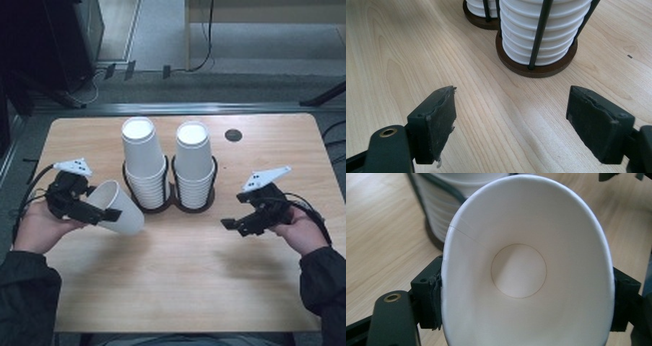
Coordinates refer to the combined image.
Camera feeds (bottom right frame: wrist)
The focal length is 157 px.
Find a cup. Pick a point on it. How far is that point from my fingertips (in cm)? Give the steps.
Where the fingertips would meet: at (512, 269), depth ≈ 11.4 cm
Cup: at (526, 270), depth ≈ 13.5 cm
Ahead = object depth - fingertip depth = 13.5 - 11.4 = 2.1 cm
Right of the fingertips ≈ 1.4 cm
Down from the fingertips ≈ 0.2 cm
Distance = sqrt(ahead^2 + right^2 + down^2) = sqrt(2.1^2 + 1.4^2 + 0.2^2) = 2.5 cm
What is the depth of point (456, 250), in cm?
7.9
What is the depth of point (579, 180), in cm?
36.1
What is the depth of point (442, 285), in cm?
7.3
